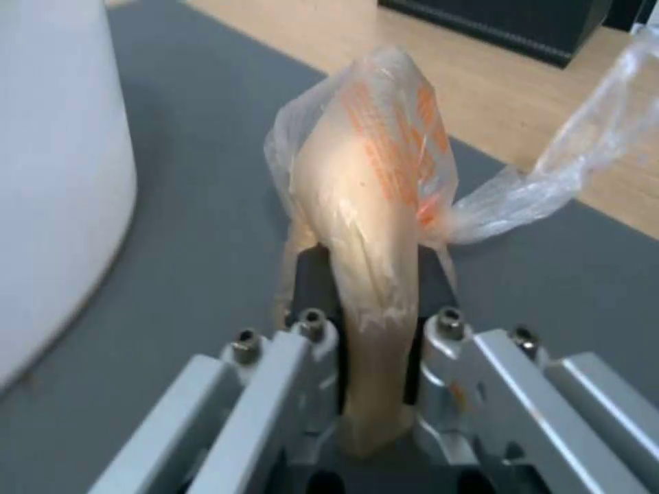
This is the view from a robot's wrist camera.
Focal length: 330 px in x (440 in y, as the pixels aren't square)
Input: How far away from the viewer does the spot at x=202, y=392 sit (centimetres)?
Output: About 6.4 cm.
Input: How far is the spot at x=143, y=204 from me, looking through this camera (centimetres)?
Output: About 16.1 cm.
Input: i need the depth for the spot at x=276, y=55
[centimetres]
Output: About 25.7 cm.
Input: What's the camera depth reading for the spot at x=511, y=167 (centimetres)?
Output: About 17.2 cm.
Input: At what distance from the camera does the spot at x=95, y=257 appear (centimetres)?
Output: About 13.7 cm.
